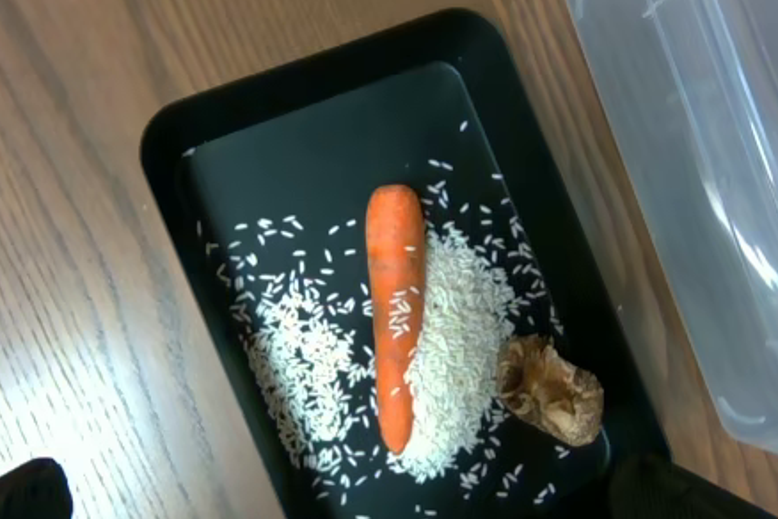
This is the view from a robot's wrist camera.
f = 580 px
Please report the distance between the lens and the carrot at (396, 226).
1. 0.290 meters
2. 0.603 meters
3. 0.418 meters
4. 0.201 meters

1. 0.290 meters

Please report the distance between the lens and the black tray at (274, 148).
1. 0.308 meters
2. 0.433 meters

1. 0.308 meters

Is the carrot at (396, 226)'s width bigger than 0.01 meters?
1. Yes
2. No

1. Yes

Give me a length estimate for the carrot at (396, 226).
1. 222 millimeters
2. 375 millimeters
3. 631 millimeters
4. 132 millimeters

4. 132 millimeters

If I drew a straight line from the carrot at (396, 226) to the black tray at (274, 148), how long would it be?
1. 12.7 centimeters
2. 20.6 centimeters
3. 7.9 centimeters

3. 7.9 centimeters

